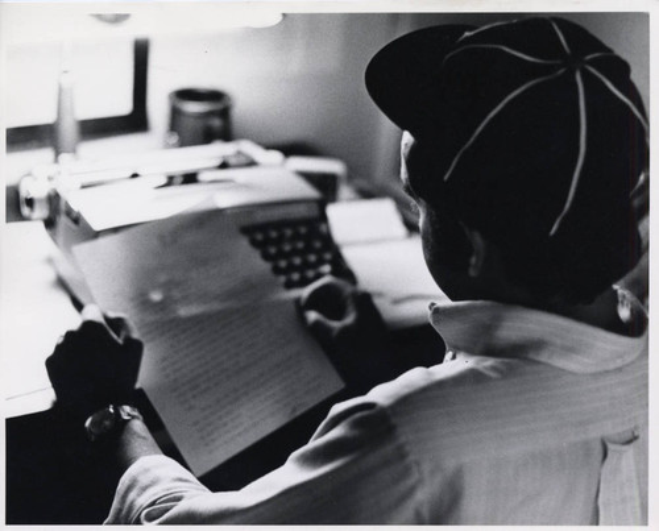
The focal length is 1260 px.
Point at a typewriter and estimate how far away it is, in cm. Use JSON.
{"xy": [186, 190], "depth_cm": 152.5}
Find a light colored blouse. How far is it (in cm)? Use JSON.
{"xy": [455, 440], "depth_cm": 109.2}
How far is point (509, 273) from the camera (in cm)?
115.0
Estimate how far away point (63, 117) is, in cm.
155.2
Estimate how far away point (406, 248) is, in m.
1.639
